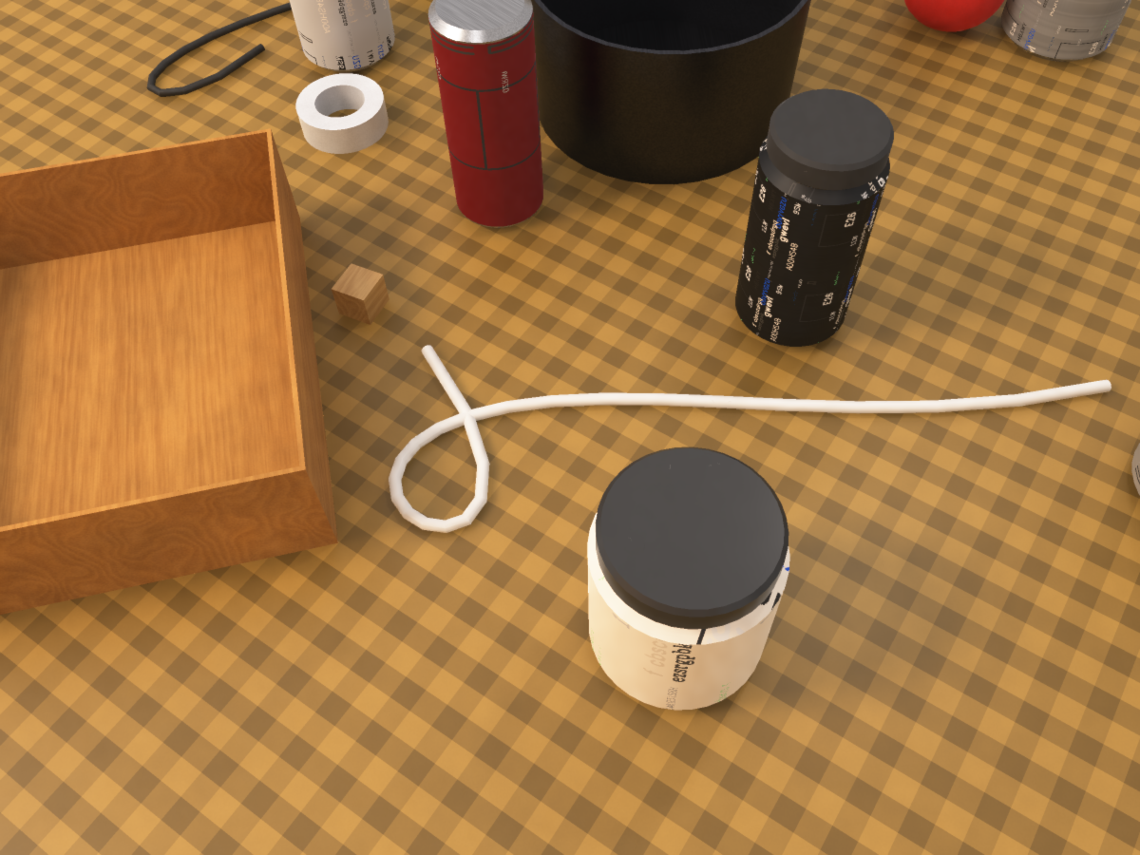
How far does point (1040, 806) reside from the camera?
421 millimetres

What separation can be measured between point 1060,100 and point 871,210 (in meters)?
0.282

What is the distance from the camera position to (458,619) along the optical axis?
0.473 meters

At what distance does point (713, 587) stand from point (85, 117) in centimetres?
55.1

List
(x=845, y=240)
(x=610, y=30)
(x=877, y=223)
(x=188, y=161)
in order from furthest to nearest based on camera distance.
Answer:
(x=610, y=30), (x=877, y=223), (x=188, y=161), (x=845, y=240)

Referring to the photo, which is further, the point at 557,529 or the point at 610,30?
the point at 610,30

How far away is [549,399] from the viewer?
0.535 metres

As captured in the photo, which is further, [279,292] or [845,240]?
[279,292]

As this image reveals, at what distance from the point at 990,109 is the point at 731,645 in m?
0.451

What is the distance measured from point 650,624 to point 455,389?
20.3 cm

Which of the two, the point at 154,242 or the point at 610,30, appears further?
the point at 610,30

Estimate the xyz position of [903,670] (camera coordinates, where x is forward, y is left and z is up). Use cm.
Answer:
(45.5, -14.8, -10.8)

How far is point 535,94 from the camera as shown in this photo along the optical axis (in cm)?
55.3

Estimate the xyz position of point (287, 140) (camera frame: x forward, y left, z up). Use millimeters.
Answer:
(663, 183, 186)

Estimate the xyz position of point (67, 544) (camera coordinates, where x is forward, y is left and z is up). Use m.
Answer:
(0.446, 0.218, -0.051)

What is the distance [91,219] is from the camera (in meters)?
0.586

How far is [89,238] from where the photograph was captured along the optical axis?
1.959 feet

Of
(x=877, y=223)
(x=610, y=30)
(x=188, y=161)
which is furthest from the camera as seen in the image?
(x=610, y=30)

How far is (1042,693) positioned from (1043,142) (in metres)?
0.367

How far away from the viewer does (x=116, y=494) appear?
512mm

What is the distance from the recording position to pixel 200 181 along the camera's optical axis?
58.2 centimetres

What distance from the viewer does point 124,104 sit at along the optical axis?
0.687 m
